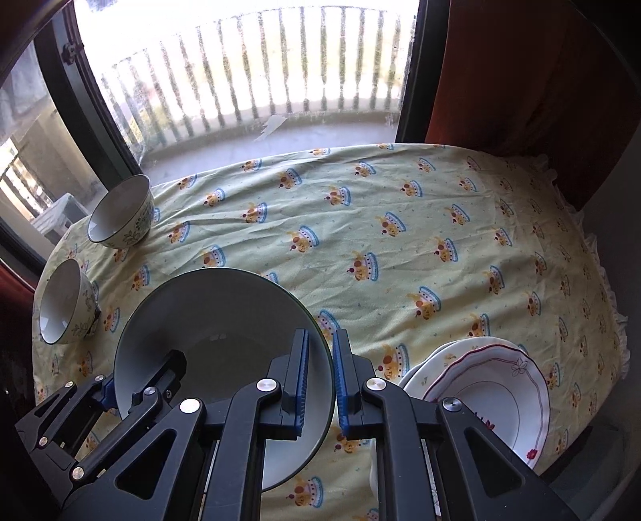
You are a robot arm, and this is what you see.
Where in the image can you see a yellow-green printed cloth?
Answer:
x=401, y=248
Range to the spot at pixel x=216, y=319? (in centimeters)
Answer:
~15.6 cm
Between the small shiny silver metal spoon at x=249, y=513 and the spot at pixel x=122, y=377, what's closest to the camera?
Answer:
not found
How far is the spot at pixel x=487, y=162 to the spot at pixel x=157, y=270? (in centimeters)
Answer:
~61.5 cm
